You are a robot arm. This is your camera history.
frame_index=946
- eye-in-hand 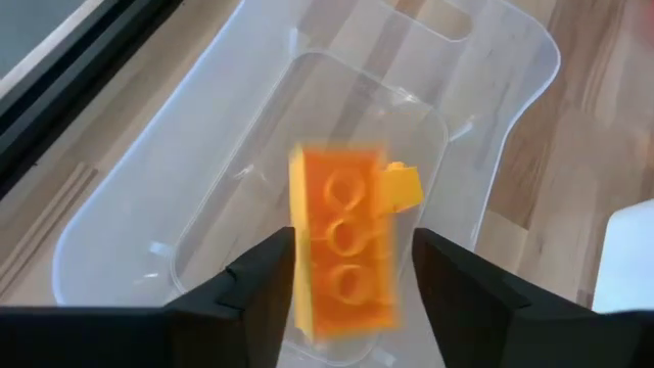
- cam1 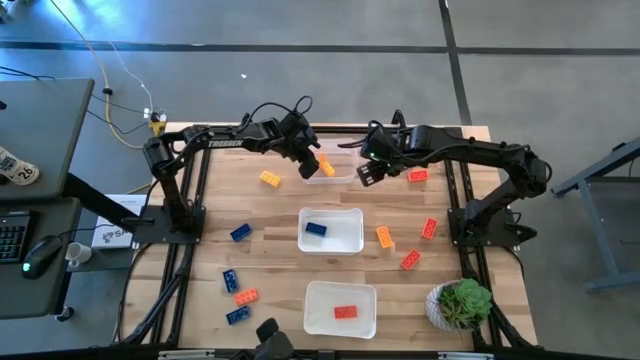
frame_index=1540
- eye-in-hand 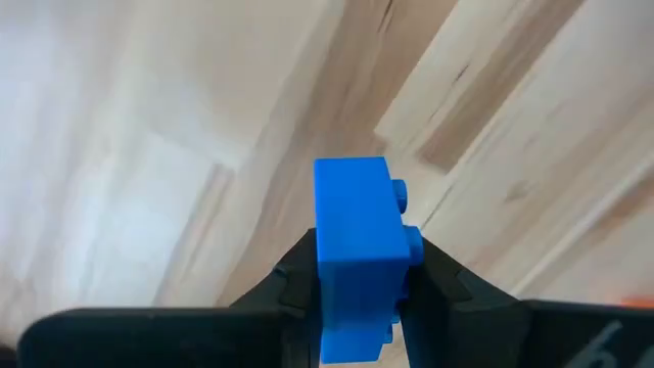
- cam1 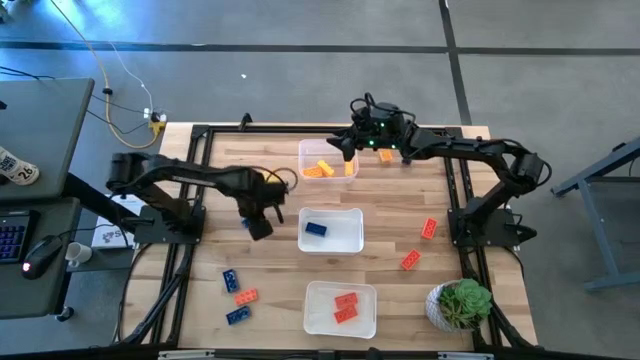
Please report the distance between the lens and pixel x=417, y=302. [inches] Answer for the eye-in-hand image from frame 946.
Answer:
The depth is 7.6 in.
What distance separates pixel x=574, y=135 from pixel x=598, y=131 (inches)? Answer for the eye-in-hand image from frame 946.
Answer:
That's roughly 0.9 in.
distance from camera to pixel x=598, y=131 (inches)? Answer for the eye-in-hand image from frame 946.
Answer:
Approximately 10.1 in.
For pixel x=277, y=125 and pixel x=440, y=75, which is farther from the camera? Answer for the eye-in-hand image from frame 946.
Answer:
Pixel x=440, y=75, I'd say.
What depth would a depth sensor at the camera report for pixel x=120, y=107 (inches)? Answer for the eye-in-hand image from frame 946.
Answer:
The camera is 7.4 in from pixel x=120, y=107.
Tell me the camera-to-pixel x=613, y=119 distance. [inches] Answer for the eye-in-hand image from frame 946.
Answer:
Roughly 10.4 in from the viewpoint.
